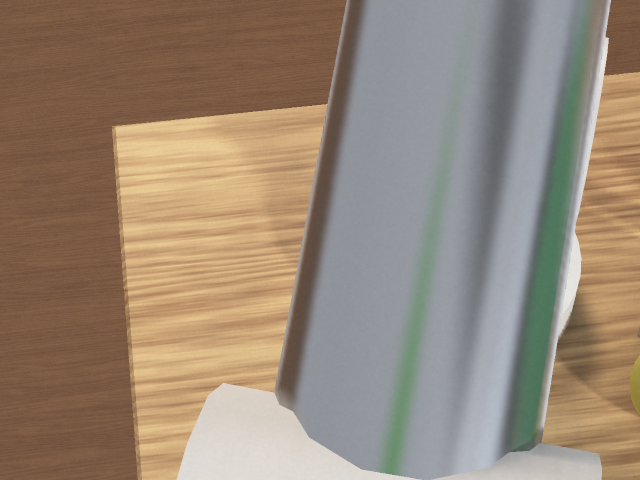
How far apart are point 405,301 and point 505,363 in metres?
0.03

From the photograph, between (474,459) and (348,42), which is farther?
(348,42)

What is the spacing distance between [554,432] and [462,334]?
16.26 inches

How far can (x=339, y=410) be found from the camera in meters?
0.34

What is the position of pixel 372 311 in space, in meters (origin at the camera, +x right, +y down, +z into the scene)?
(0.011, 0.015, 0.345)

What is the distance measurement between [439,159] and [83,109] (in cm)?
173.5

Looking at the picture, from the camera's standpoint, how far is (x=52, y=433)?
5.910 feet

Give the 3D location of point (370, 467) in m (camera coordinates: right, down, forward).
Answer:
(0.010, 0.046, 0.338)

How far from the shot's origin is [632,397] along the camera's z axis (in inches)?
28.76

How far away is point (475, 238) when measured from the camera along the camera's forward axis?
13.62 inches

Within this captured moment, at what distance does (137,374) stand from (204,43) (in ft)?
4.54

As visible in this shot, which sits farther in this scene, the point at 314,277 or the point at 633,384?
the point at 633,384

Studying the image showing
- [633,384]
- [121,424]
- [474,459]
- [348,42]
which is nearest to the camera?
[474,459]

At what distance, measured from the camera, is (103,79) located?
6.804 feet

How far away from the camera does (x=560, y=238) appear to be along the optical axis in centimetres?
36.0

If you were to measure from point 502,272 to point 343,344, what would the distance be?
0.04 meters

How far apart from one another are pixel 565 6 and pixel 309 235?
7.5cm

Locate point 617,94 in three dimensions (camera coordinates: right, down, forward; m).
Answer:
(0.152, -0.075, 0.850)

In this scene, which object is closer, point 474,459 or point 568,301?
point 474,459

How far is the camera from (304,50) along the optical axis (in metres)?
2.10

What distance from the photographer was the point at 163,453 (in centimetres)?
73.8

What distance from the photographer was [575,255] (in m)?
0.76

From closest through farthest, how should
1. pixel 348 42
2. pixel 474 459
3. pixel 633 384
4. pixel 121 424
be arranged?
pixel 474 459, pixel 348 42, pixel 633 384, pixel 121 424
